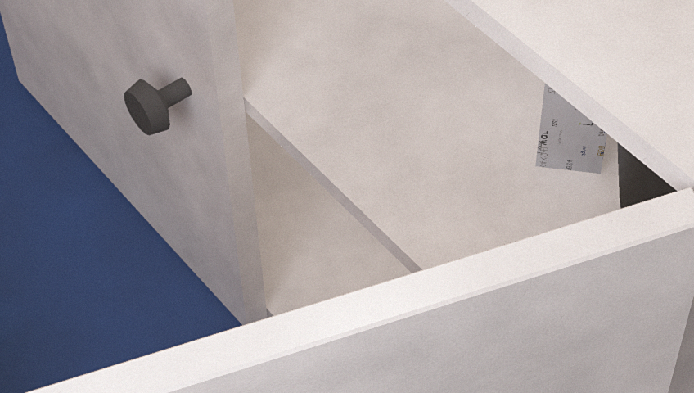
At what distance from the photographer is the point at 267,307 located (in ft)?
2.836

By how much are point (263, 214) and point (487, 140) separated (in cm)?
23.3

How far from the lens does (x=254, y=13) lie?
76.5 centimetres

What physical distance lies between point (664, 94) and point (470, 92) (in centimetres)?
24.5

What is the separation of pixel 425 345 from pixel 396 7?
0.344 meters

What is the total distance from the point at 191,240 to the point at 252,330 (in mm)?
433

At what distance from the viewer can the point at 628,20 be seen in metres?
0.508

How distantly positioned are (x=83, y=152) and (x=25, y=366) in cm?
15.9

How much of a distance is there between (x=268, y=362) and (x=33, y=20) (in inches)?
20.37

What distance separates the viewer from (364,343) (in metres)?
0.438

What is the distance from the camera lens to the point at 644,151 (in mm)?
478

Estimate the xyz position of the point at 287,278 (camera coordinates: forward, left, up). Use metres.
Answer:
(0.877, 0.034, -0.047)

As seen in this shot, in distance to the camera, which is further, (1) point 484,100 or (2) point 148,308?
(2) point 148,308

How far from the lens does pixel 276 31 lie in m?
0.756

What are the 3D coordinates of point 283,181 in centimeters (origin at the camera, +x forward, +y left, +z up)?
(92.3, 3.8, 0.9)

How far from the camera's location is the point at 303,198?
0.914 m

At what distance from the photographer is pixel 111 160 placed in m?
0.910

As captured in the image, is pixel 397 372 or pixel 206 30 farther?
pixel 206 30

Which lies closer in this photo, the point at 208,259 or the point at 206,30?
the point at 206,30

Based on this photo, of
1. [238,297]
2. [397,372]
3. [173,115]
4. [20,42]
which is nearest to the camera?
[397,372]

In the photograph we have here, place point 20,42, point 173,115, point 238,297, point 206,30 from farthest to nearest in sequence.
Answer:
point 20,42 > point 238,297 > point 173,115 > point 206,30

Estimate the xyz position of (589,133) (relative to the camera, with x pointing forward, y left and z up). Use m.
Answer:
(0.673, -0.107, 0.028)

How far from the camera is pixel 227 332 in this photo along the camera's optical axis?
43.2 cm
